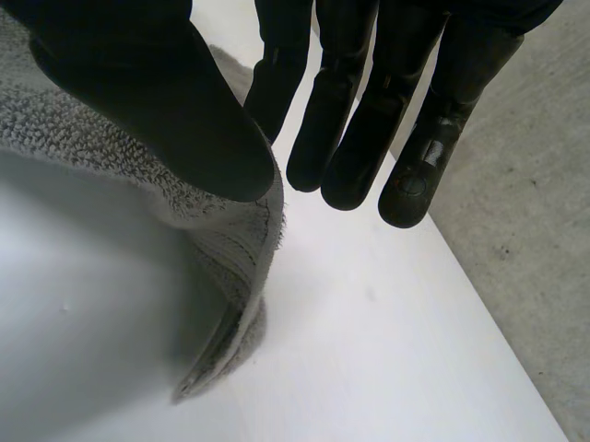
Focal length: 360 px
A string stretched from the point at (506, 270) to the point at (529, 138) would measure 22 cm.
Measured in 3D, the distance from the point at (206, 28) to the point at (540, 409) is 75 cm.
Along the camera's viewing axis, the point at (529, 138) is 58 cm out.
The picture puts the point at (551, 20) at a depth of 56 cm.
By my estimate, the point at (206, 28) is 52 cm from the camera.
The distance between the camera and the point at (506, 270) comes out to 60 cm.
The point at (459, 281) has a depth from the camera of 60 cm.
